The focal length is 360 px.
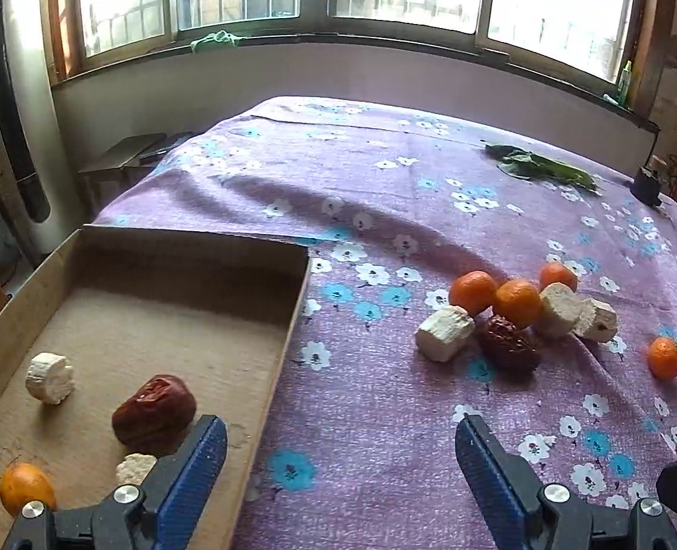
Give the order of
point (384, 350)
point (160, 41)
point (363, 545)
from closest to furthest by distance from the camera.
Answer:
point (363, 545) < point (384, 350) < point (160, 41)

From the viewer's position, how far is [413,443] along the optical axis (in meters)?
0.172

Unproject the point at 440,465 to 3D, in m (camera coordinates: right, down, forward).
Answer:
(0.054, 0.097, 0.162)

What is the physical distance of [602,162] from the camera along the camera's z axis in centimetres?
107.6

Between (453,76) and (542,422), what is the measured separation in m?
1.228

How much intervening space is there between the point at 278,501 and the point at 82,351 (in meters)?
0.166

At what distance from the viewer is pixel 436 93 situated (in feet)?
3.711

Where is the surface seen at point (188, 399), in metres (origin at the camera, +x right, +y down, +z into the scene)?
(-0.075, 0.059, 0.158)

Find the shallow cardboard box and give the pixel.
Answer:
(292, 303)

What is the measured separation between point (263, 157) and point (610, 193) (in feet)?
1.821

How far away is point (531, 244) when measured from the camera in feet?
1.050

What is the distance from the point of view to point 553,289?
0.740ft

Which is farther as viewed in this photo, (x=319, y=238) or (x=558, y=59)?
(x=558, y=59)

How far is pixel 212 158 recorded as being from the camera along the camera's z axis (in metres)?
0.428

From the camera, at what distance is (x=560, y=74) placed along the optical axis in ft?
3.364

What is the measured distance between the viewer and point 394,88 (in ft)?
3.791

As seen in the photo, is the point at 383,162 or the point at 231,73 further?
the point at 231,73

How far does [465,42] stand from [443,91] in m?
0.250
